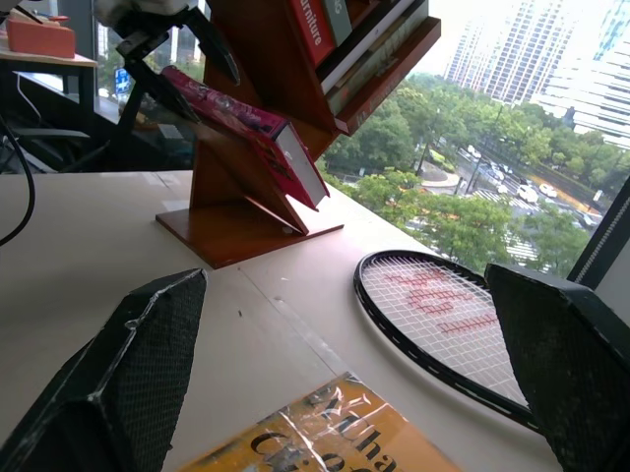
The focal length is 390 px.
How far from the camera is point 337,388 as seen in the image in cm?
34.4

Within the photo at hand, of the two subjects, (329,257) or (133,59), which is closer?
(133,59)

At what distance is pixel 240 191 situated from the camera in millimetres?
676

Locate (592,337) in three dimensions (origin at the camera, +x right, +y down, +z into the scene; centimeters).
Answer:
(4.8, 1.8, 6.6)

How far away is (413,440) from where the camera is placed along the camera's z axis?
312 mm

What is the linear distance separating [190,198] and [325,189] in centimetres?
24.5

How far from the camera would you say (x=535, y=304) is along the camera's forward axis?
8.1 cm

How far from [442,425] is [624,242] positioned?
19.23 inches

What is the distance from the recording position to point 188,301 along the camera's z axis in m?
0.088

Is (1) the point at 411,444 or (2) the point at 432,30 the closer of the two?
(1) the point at 411,444

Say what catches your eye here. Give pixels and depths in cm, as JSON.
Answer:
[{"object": "book", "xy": [235, 118], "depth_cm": 42.3}]

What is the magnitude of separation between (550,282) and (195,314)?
0.079 m

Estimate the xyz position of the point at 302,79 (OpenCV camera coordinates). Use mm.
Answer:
(-11, -201, 496)

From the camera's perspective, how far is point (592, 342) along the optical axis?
0.215ft

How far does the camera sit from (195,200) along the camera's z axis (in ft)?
2.030

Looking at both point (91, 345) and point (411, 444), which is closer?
point (91, 345)

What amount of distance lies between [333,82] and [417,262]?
0.294 metres

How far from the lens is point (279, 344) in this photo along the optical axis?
1.322 ft
